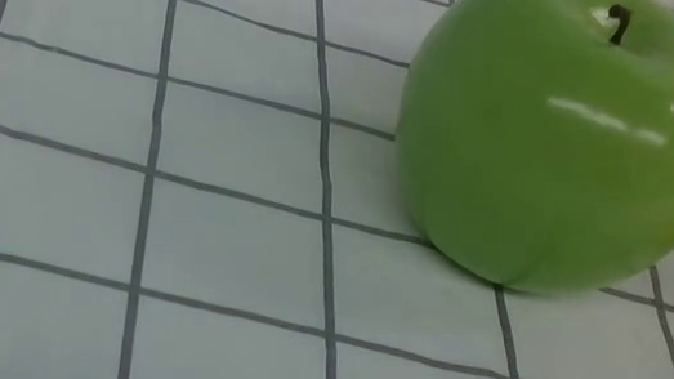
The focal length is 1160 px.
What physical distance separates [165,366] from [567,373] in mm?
104

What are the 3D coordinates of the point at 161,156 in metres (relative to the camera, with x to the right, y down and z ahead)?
(-0.044, -0.009, 0.294)

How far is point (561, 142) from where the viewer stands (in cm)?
26.7

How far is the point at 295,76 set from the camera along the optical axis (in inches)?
13.37

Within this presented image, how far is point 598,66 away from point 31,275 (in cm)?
13.2

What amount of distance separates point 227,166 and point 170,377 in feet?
0.236

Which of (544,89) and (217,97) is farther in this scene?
(217,97)

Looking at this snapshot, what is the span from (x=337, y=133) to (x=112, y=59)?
2.56 inches

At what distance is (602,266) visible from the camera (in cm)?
28.7

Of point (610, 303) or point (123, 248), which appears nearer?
point (123, 248)

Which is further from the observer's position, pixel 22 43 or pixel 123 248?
pixel 22 43

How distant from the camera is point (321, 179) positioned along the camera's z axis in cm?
31.1

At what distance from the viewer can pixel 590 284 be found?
0.297 meters

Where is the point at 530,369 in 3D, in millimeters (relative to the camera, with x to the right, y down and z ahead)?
(46, 44, 291)

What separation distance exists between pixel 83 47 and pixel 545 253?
0.433 feet

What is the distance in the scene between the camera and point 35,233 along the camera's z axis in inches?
10.17

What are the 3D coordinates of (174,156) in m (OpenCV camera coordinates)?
(-0.041, -0.009, 0.295)

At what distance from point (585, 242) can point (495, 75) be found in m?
0.044

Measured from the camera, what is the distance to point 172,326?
0.255 m

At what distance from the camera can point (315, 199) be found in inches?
11.98

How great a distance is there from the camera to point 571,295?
0.315 meters
